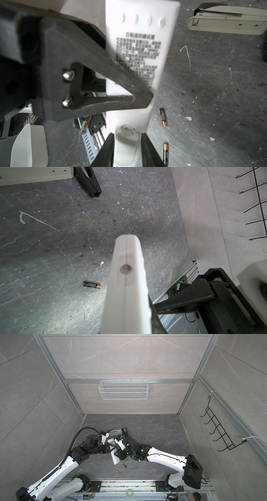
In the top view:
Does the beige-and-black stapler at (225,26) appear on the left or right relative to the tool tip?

Right.

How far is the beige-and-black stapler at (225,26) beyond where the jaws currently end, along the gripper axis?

0.205 m.

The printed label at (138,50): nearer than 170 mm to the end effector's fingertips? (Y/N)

Y.

